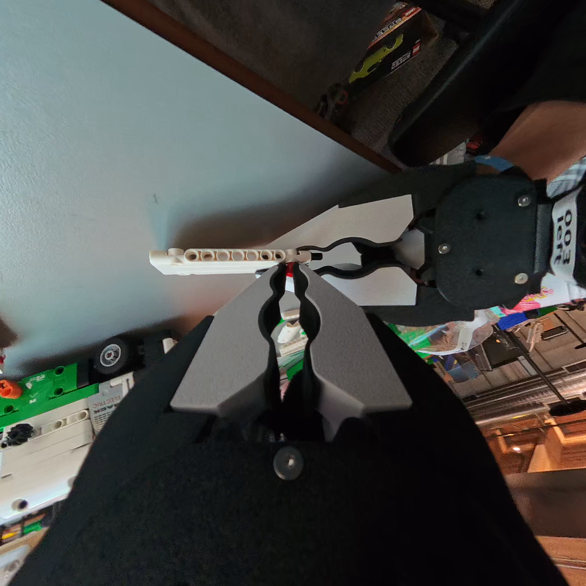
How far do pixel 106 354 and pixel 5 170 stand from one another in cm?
15.1

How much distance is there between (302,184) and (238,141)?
4.7cm

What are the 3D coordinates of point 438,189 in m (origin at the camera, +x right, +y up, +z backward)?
(0.079, 0.056, -0.134)

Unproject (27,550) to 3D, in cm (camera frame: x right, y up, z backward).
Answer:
(-36.1, -35.0, -33.4)

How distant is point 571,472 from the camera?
263.4cm

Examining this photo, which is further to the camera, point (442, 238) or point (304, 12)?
point (304, 12)

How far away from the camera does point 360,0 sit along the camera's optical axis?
199 mm

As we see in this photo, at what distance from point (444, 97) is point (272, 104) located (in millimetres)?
165

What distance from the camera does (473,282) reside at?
0.447ft

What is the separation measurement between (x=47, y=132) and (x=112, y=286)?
0.310 ft

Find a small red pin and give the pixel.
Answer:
(289, 271)

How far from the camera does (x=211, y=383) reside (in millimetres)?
70

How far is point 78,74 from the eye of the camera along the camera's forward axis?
78 mm

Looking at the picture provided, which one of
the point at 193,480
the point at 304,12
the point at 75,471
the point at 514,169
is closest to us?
the point at 193,480

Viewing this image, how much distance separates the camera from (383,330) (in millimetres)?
87

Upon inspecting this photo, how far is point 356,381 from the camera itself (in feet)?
0.230

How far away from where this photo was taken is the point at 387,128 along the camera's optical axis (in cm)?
102.6

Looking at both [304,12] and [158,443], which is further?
[304,12]
